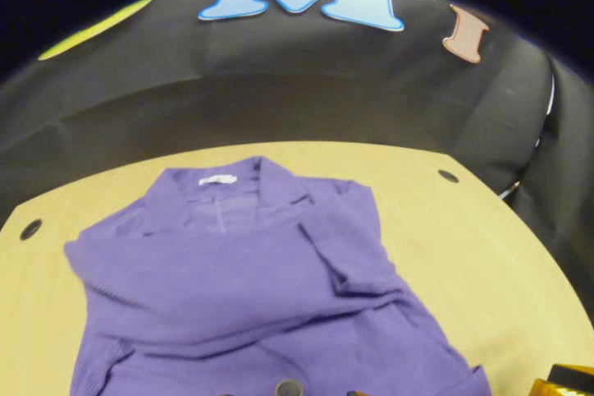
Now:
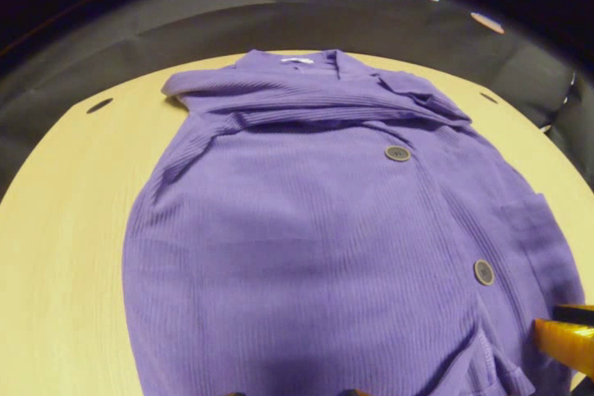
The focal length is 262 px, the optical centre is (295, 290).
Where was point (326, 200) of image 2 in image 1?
out of view
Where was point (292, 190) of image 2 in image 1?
out of view
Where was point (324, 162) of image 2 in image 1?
out of view
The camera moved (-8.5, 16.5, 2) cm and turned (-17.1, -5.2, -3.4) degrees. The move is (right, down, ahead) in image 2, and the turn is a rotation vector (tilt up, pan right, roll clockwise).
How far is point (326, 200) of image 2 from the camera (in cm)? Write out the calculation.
Same point in image 1: out of view, so can't triangulate
Depth by eye: about 16.9 cm
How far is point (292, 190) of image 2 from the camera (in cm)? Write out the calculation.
Same point in image 1: out of view, so can't triangulate
Depth by eye: about 17.2 cm
